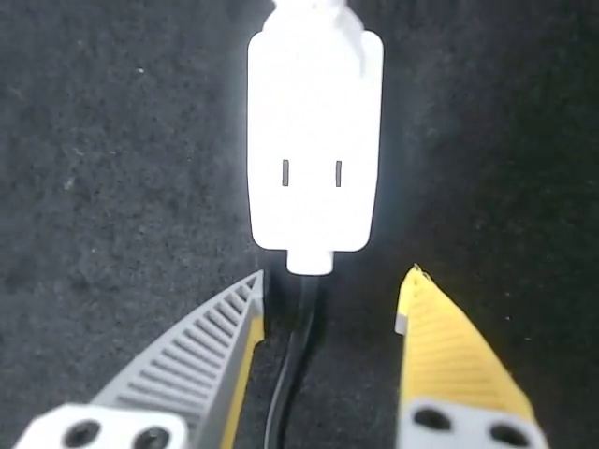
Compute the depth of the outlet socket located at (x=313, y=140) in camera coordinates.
around 8.9 cm
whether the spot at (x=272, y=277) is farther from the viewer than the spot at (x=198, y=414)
yes
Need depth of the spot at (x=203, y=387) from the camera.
around 8.4 cm
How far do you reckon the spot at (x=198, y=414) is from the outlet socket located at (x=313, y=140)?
around 5.7 cm
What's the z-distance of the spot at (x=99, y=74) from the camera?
around 11.2 cm
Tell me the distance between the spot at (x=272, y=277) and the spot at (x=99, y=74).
around 7.1 cm
